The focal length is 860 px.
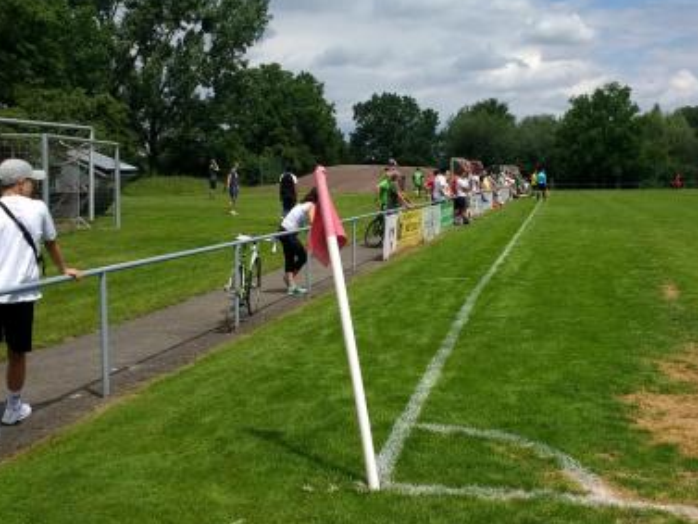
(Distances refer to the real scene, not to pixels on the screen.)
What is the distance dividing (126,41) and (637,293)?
5987cm

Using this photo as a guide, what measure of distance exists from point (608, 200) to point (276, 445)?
4413 centimetres

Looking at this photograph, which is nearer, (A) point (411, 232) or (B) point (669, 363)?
(B) point (669, 363)

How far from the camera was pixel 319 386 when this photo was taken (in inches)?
292

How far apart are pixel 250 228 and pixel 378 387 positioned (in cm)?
1810

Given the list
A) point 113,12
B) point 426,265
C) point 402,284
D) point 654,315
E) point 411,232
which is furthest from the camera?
point 113,12

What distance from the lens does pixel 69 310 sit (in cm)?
1189

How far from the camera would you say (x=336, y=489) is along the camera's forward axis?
4964 millimetres

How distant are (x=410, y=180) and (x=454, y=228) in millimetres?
39263

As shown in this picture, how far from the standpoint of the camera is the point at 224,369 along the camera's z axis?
27.2 ft

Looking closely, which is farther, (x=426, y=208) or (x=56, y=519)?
(x=426, y=208)

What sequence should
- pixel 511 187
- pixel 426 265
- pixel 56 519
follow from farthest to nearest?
1. pixel 511 187
2. pixel 426 265
3. pixel 56 519

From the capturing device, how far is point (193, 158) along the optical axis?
2845 inches

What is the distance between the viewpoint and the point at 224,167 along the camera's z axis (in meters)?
71.8

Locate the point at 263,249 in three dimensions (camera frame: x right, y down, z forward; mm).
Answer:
(-1476, -223, 15052)

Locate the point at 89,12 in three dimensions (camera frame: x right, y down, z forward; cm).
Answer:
(-1504, -1454, 5106)

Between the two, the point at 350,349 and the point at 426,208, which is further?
the point at 426,208

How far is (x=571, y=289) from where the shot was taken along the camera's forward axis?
41.9 ft

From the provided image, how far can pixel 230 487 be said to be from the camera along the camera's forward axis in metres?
5.08

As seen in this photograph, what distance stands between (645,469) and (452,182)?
974 inches

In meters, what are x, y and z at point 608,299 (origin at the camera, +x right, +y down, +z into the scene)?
(3.62, 0.52, 11.80)

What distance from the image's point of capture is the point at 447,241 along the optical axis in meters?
21.9

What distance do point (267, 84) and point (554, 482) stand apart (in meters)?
71.0
